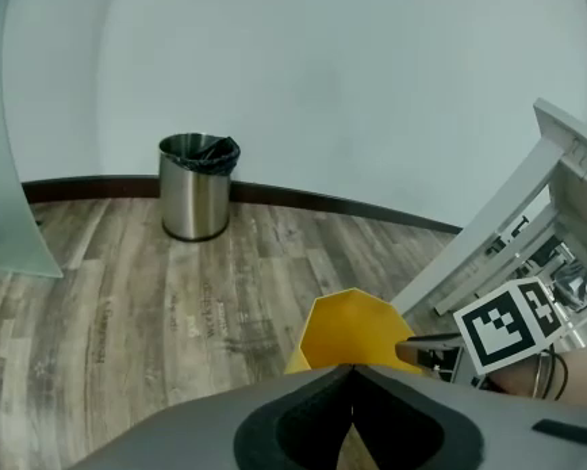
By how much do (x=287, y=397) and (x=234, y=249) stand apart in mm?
705

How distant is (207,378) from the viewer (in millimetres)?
414

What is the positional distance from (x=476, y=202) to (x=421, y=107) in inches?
48.61

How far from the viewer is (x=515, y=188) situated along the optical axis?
221 mm

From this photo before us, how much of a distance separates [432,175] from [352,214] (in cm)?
58.2

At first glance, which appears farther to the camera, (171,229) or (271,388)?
(171,229)

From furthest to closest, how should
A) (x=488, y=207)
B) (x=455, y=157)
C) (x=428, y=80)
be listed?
(x=455, y=157) > (x=428, y=80) > (x=488, y=207)

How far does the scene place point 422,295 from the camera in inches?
15.66

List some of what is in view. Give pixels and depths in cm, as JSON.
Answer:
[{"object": "can", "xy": [346, 332], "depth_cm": 41.6}, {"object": "steel bin", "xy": [198, 186], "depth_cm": 60.0}]

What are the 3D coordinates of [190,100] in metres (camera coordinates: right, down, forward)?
(-0.369, -0.453, 0.643)

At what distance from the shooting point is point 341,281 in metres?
0.77

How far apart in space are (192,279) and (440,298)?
3.715ft

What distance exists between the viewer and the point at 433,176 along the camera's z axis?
42.84 inches

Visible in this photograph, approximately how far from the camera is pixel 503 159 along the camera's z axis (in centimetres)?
105.8

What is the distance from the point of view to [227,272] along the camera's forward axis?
66.0cm

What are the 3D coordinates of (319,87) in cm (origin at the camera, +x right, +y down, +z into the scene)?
(6.9, -55.7, 69.6)

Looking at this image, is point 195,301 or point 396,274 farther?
point 396,274

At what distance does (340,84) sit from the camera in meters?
0.69
